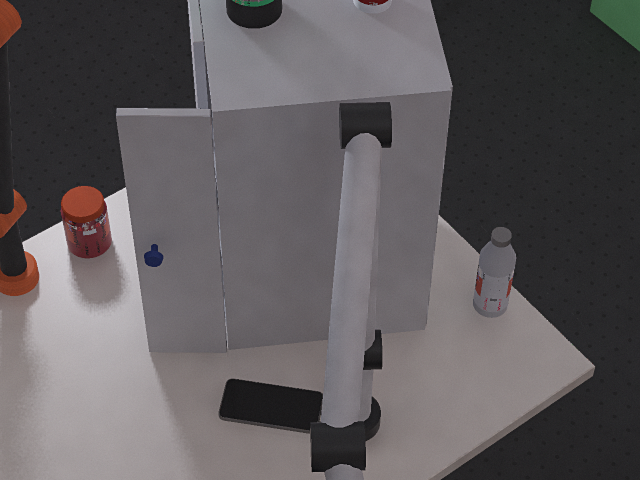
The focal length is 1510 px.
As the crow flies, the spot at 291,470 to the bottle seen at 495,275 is 0.43 meters.
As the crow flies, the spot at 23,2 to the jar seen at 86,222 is 1.64 meters.
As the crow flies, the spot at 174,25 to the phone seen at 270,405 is 1.76 meters.
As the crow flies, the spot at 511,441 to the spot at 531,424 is 0.06 meters.
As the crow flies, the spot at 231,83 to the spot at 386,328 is 0.57 meters.
